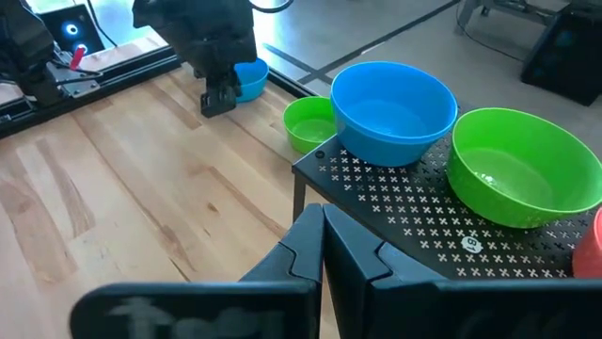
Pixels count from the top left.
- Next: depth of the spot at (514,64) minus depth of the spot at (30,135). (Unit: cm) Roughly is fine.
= 182
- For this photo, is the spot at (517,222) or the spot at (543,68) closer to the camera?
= spot at (517,222)
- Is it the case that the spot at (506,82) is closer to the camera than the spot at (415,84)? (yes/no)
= no
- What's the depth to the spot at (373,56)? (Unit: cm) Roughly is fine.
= 239
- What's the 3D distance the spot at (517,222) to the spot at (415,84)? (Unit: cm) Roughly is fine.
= 16
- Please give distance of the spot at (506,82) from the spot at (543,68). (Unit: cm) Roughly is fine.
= 22
